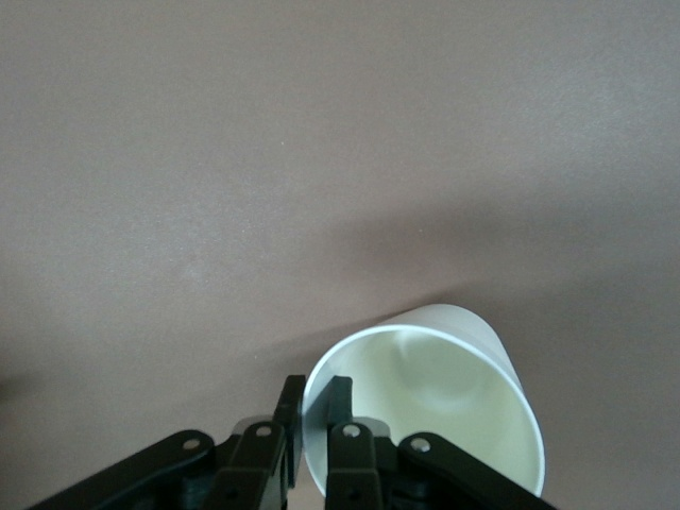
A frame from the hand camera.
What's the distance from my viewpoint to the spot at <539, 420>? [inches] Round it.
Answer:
Roughly 8 in from the viewpoint.
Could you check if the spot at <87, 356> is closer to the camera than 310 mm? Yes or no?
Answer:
yes
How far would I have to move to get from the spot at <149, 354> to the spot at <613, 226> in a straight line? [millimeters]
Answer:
They're about 247 mm apart.
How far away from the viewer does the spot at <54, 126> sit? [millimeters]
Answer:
Somewhere near 212 mm.
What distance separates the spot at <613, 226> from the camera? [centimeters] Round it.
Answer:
20 cm from the camera.
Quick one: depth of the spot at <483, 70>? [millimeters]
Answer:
201 mm.
